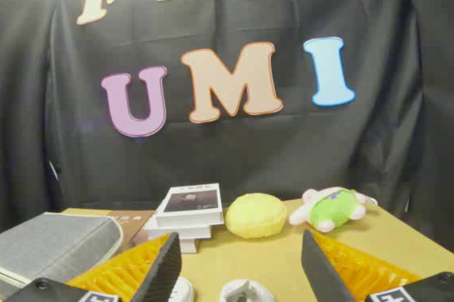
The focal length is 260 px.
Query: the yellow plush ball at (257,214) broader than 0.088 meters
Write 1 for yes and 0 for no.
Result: 1
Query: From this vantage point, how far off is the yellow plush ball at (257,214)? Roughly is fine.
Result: 26 inches from the camera.
